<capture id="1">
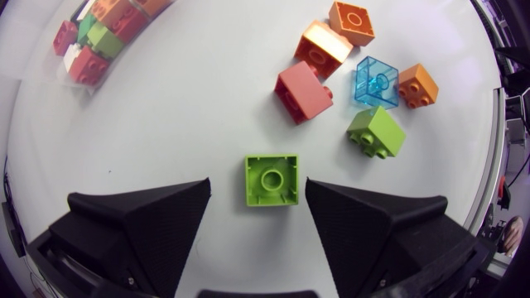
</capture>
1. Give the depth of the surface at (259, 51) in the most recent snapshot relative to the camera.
13.6 centimeters.
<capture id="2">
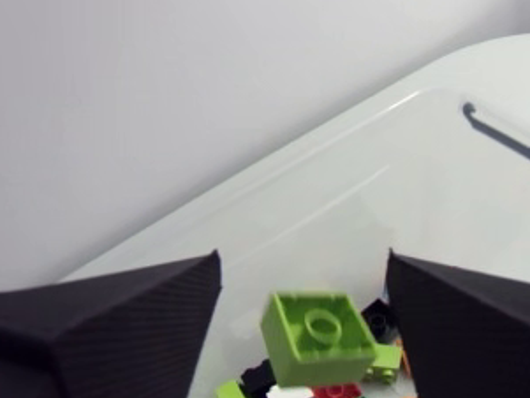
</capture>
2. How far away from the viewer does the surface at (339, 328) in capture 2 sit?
13.2 centimeters.
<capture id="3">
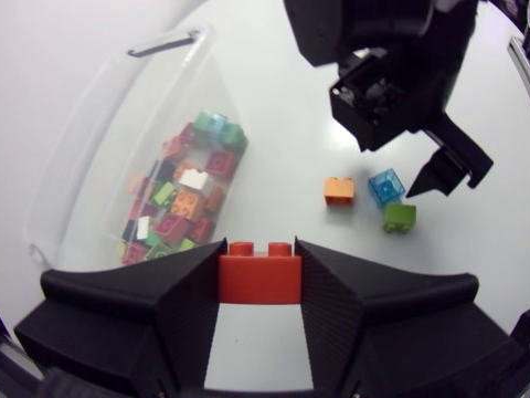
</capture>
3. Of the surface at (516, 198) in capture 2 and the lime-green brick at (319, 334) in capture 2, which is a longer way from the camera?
The surface at (516, 198) in capture 2.
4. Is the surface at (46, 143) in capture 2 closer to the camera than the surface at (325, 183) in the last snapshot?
No.
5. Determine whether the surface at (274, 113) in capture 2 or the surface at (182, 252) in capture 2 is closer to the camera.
The surface at (182, 252) in capture 2.
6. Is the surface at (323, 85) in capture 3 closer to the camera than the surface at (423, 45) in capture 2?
Yes.
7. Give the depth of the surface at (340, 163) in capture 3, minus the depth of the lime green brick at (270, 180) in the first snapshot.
17.5 centimeters.
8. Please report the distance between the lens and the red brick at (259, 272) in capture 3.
9.5 centimeters.
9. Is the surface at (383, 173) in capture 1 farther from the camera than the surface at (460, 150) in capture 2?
No.
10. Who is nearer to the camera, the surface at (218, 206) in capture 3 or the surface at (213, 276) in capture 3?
The surface at (213, 276) in capture 3.
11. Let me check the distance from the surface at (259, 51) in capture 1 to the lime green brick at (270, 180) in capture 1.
9.6 centimeters.
